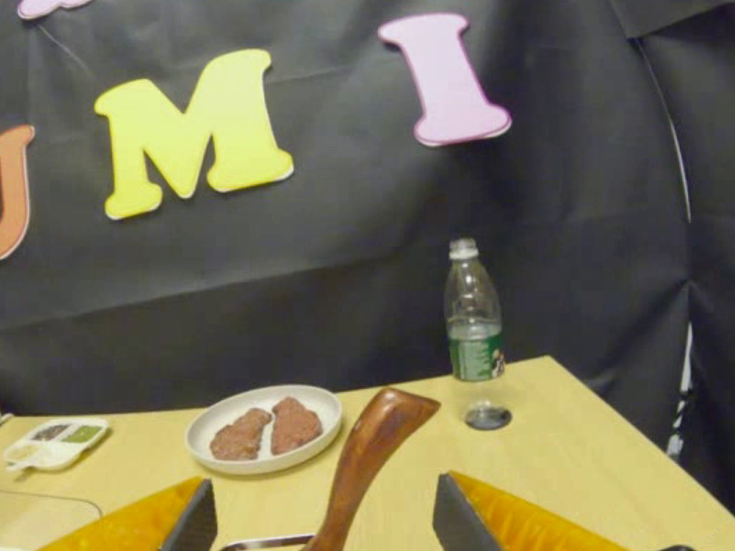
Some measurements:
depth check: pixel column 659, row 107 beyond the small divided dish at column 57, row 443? Yes.
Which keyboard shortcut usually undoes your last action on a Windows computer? Ctrl+Z
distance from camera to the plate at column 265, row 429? 55.7 cm.
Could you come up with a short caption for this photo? A robot gripper reaches over a table set for a cooking task.
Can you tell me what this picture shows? Two orange gripper fingers and a curved wooden handle are in front of a light wood table holding a dish of brown patties, a small divided dish and a clear bottle, with colourful letters on a black backdrop behind.
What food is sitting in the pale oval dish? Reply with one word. Meat
